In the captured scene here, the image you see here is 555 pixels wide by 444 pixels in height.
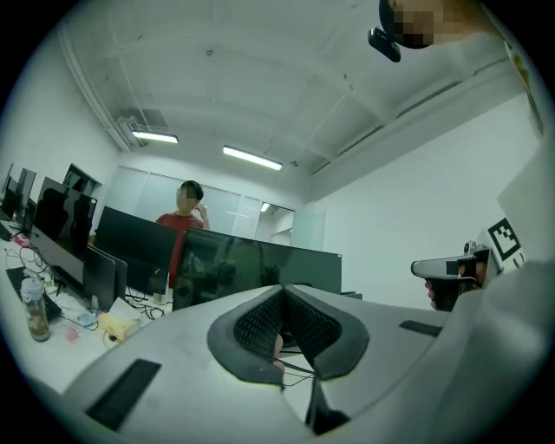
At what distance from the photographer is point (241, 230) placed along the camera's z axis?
9.263 ft

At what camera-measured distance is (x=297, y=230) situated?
120.96 inches

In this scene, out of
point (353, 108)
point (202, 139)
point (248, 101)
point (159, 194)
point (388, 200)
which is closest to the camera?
point (388, 200)

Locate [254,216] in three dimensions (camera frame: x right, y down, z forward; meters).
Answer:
(-0.581, -0.103, 2.993)

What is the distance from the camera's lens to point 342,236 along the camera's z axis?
2.006m

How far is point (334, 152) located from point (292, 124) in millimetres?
1228

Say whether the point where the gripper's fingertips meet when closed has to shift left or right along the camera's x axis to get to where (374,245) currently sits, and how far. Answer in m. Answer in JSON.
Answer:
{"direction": "right", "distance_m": 1.194}

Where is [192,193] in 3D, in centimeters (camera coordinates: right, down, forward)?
(-69.3, -21.6, 92.6)

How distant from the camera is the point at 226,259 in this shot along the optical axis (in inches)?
14.36

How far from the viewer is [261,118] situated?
2.244 m

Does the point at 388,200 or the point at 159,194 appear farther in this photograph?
the point at 159,194

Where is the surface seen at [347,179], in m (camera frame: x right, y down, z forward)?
(1.394, -0.845, 2.464)

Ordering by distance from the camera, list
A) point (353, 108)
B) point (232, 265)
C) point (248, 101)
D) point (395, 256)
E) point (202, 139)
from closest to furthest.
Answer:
point (232, 265)
point (395, 256)
point (353, 108)
point (248, 101)
point (202, 139)

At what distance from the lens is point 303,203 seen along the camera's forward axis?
11.570 feet

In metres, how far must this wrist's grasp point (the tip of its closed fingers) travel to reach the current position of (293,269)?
0.351

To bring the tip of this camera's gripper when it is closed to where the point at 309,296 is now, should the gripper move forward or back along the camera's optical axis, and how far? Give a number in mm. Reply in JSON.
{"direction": "back", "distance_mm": 26}

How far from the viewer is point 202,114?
6.354ft

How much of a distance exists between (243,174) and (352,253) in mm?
2876

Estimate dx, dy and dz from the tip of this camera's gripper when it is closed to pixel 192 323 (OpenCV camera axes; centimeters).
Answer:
(-5.1, -0.3, -6.2)

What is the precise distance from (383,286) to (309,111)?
2.940m

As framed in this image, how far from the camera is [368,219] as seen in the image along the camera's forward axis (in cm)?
161.5

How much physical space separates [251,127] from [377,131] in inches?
93.68

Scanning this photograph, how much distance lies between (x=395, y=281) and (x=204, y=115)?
3992 millimetres

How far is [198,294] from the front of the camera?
30.3cm

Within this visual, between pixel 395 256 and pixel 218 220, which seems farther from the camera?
pixel 218 220

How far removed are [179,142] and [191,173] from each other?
101.9 centimetres

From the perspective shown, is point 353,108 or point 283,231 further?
point 283,231
